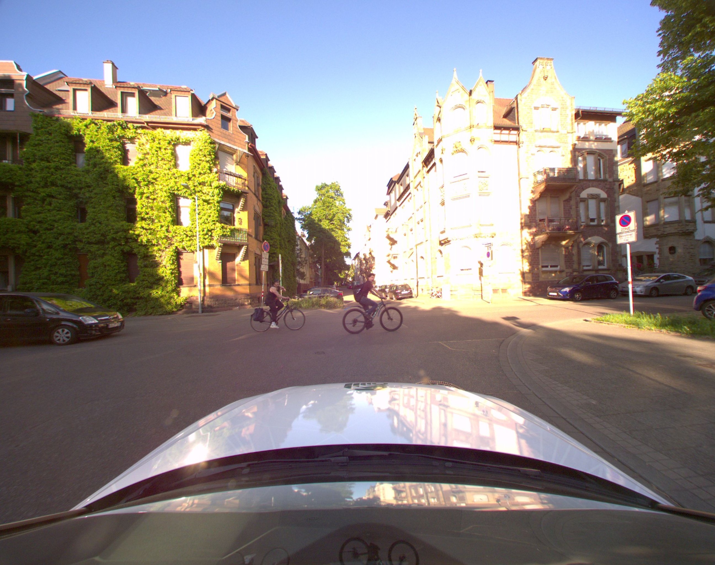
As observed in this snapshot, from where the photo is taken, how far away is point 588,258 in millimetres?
20810

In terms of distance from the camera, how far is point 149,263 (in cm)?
1585

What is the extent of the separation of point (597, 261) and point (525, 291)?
677 centimetres

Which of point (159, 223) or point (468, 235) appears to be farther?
point (468, 235)

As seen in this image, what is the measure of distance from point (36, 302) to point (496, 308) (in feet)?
56.1

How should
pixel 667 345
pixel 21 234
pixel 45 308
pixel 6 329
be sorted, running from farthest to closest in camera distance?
pixel 21 234, pixel 45 308, pixel 6 329, pixel 667 345

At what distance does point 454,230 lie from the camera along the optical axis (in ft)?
65.3

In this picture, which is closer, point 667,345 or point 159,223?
point 667,345

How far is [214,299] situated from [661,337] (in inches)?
755

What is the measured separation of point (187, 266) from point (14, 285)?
910 cm

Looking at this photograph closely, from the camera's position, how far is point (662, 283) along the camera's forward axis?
16.9 metres

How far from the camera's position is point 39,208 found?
15.0m

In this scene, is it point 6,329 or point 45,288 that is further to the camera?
point 45,288

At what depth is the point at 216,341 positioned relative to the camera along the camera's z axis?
24.3 ft

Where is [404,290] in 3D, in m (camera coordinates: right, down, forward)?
(3.78, 0.86, 24.08)

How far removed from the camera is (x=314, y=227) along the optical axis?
37661 mm

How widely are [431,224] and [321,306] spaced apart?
12791mm

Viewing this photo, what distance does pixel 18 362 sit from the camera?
6.15 meters

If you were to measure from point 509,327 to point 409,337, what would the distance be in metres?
3.45

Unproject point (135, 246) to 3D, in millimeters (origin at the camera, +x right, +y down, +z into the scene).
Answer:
(-13206, -1951, 15540)

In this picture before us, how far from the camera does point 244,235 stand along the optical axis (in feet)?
58.3

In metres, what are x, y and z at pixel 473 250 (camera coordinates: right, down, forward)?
(8.05, -2.19, 19.40)

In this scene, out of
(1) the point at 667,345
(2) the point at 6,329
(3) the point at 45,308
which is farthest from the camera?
(3) the point at 45,308
